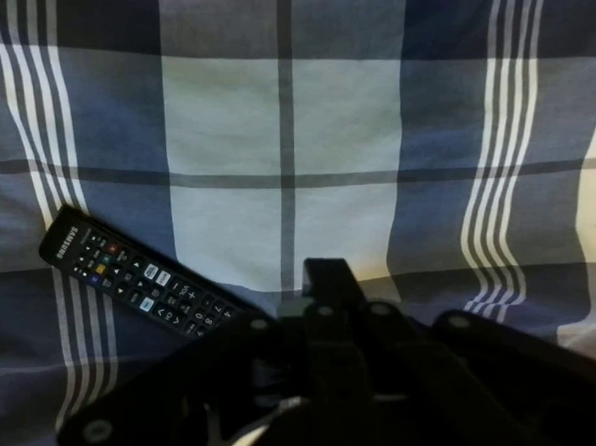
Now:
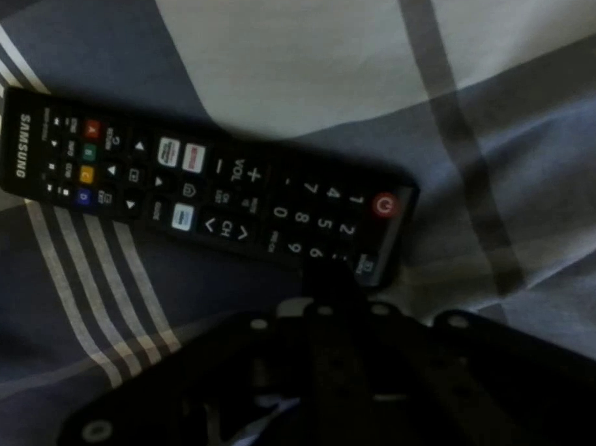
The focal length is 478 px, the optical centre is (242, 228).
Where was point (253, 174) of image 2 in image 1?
[191, 295]
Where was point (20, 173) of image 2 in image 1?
[59, 255]
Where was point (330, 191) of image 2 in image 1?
[226, 313]
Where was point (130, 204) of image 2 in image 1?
[120, 290]
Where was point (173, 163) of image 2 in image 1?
[151, 277]
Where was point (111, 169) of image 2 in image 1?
[116, 270]
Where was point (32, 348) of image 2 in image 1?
[31, 351]
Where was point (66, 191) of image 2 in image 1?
[84, 273]
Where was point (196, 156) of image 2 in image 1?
[165, 278]
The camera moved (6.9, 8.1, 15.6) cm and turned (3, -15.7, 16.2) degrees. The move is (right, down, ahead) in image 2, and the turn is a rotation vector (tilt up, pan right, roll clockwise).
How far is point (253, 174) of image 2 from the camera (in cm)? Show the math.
In image 1: (191, 295)
Lens distortion: small
Corrected for the turn = (191, 295) rotated by (-3, 15.7, -16.2) degrees = (346, 315)
Parallax in y = 315 - 174 = 141 px
Pixels from centre = 315 - 228 = 87 px
Depth = (focal length × move down - pixels from centre × move ahead) / parallax = (478 × 8.1 - 87 × 15.6) / 141 = (3871.8 - 1357.2) / 141 = 2514.6 / 141 = 17.8 cm
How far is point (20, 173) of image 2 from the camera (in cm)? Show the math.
In image 1: (59, 255)
Lens distortion: small
Corrected for the turn = (59, 255) rotated by (-3, 15.7, -16.2) degrees = (213, 307)
Parallax in x = 213 - 20 = 193 px
Pixels from centre = 213 - 242 = -29 px
Depth = (focal length × move right - pixels from centre × move ahead) / parallax = (478 × 6.9 - (-29) × 15.6) / 193 = (3298.2 - (-452.4)) / 193 = 3750.6 / 193 = 19.4 cm
